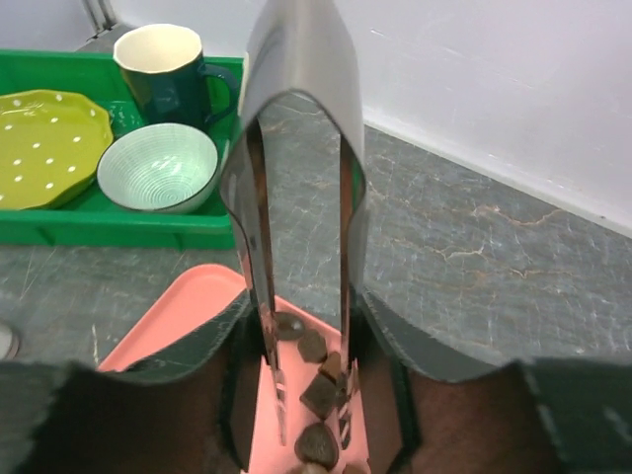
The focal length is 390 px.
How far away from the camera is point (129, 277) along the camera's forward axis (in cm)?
36.2

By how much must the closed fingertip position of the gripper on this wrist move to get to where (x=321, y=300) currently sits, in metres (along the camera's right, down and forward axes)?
(0.009, 0.038, 0.210)

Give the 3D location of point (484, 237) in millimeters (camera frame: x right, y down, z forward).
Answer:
(180, 0, 407)

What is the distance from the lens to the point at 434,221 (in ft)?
1.360

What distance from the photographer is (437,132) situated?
0.486m

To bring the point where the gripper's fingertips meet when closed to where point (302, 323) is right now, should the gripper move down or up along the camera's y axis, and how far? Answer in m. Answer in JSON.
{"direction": "down", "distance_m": 0.052}

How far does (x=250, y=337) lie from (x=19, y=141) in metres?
0.475

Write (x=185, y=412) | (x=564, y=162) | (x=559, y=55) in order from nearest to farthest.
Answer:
1. (x=185, y=412)
2. (x=559, y=55)
3. (x=564, y=162)

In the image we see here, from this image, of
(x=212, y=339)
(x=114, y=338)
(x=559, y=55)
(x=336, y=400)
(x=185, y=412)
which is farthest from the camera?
(x=559, y=55)

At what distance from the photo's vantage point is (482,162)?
47.5 centimetres

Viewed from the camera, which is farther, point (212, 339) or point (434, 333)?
point (434, 333)

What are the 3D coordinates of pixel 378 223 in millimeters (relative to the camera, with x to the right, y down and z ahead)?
(68, -15, 410)

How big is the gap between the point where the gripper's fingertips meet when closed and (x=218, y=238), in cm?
22.9

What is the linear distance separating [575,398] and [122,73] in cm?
42.7

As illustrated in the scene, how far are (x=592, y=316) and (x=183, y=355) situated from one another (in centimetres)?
40.8

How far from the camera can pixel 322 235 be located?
1.306 ft

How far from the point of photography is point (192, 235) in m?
0.353

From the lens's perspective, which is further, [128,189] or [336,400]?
[128,189]

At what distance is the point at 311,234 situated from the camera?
398 mm

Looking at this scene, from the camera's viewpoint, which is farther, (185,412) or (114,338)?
(114,338)

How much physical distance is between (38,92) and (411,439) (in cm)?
57.1

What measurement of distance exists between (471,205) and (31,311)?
1.471ft

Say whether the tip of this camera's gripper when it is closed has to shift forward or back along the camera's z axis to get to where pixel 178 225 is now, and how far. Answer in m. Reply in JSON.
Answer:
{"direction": "forward", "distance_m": 0.175}

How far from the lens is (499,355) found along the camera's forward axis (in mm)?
336

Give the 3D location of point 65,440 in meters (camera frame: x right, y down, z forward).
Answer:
(-0.023, 0.019, 0.035)

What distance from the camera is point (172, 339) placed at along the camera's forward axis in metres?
0.328

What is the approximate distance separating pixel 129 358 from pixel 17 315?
0.381ft
